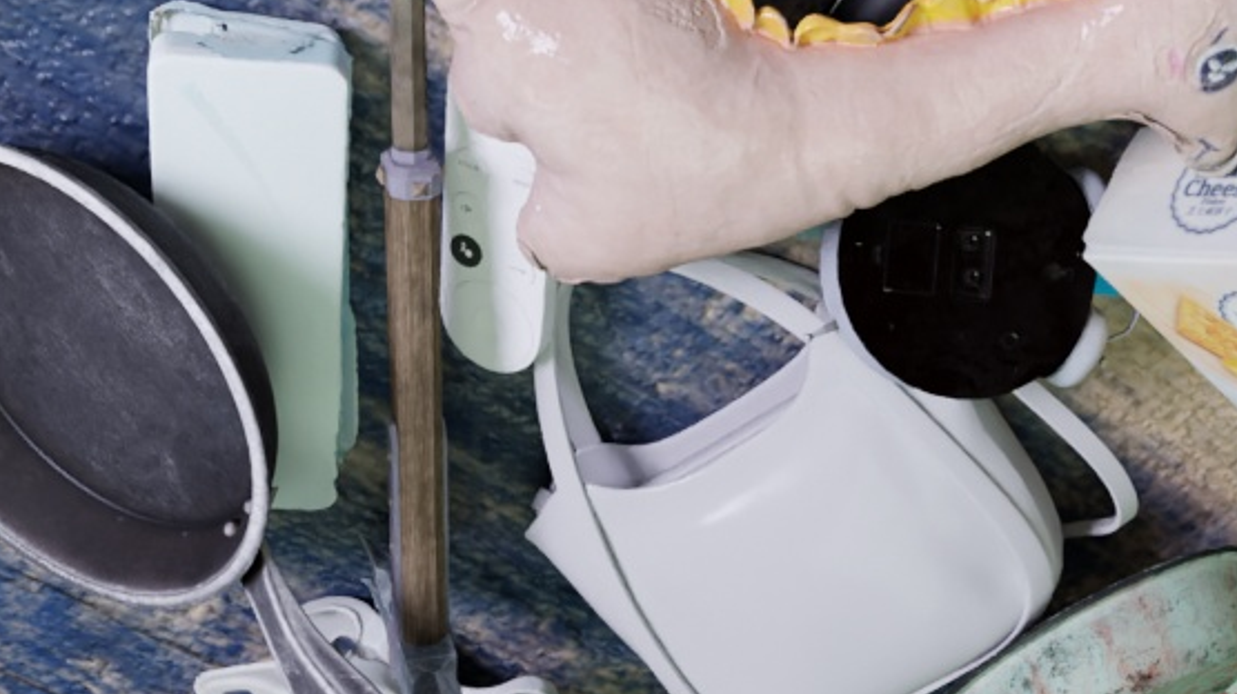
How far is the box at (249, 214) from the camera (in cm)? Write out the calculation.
Edges: (265, 15), (275, 508)
Physical span across the line of sight ≈ 17.8 cm
Span in the image = √((275 - 265)² + (508 - 15)²) = 493 px
Focal length ≈ 2040 px
Depth = focal length · physical span / span in the image = 2040 · 17.8 / 493 = 73.7 cm
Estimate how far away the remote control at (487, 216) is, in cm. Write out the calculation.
Edges: (500, 140), (495, 373)
Physical span across the line of sight ≈ 8.3 cm
Span in the image = √((500 - 495)² + (373 - 140)²) = 233 px
Depth = focal length · physical span / span in the image = 2040 · 8.3 / 233 = 72.7 cm
